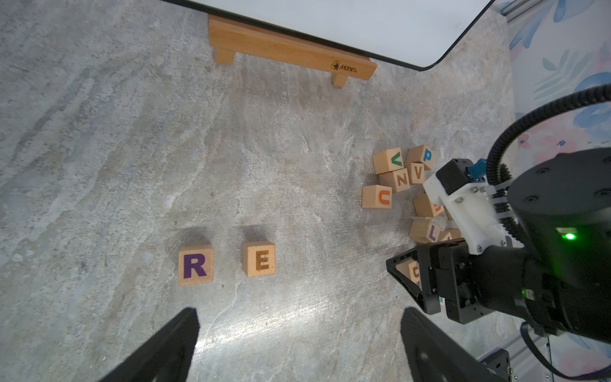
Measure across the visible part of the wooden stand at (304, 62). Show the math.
True size ≈ 18.5 cm
Edges: (209, 37), (366, 79)
Size in pixels = √((366 − 209)² + (79 − 37)²) = 163 px
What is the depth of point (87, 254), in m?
0.19
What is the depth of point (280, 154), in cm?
26.9
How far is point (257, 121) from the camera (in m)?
0.26
